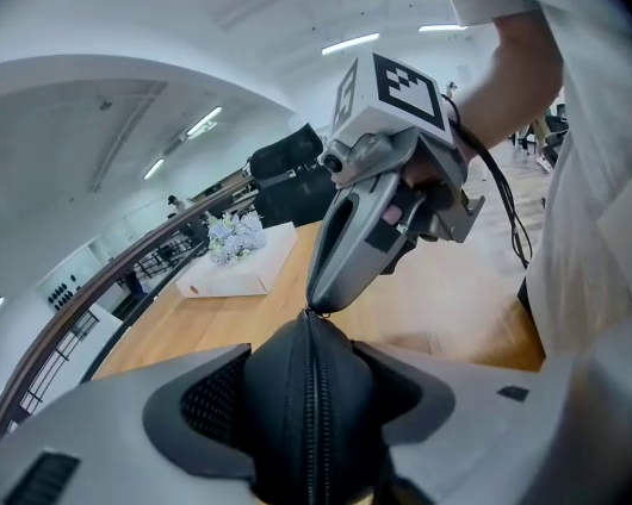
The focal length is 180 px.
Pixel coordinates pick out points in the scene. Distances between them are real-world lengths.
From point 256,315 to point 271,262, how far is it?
12.3cm

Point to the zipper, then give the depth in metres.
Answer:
(316, 412), 0.049 metres

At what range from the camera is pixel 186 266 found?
2.708 ft

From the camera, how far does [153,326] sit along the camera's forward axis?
1.310 feet

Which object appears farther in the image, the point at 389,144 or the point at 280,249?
the point at 280,249

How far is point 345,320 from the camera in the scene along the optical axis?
0.831 ft

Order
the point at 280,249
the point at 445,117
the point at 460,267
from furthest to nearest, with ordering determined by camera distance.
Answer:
the point at 280,249 → the point at 460,267 → the point at 445,117

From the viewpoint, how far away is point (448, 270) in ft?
0.84

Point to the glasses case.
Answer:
[314,457]

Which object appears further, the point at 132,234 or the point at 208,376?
the point at 132,234

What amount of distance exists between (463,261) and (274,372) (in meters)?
0.33

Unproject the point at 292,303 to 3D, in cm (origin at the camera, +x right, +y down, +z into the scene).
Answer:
(-4.2, 9.3, 31.9)

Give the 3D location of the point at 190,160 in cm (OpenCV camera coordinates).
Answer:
(-339.9, -258.3, 397.9)

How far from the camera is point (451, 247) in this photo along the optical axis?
0.976 ft

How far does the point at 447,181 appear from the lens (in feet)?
0.34

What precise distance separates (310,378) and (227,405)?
0.04m

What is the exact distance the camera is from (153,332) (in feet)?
1.22

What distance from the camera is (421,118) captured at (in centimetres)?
8.9

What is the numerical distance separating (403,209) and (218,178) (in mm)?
5418
